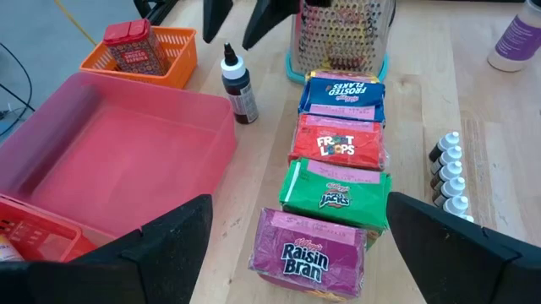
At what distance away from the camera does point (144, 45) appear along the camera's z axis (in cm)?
40.0

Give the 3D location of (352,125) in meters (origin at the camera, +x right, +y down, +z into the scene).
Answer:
(0.065, -0.024, 0.220)

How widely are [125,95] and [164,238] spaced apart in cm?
38.8

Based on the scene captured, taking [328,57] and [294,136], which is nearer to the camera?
[294,136]

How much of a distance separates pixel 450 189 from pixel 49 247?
44.4 centimetres

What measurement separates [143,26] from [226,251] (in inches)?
13.25

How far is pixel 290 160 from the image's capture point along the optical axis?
0.715 ft

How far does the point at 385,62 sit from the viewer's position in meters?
0.403

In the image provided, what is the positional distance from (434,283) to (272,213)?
0.381 ft

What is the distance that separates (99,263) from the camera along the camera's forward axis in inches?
2.23

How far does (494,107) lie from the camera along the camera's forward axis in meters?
0.360

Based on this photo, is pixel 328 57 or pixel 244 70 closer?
pixel 244 70

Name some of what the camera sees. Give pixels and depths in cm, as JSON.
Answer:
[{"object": "red block-shaped container", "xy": [129, 44], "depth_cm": 39.4}]

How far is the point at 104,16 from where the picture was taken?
216.2cm

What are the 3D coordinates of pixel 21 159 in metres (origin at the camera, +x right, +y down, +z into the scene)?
(-0.315, 0.006, 0.339)

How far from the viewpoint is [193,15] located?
0.546 m

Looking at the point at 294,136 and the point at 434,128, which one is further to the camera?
the point at 434,128

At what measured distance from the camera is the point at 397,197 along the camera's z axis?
10.0cm
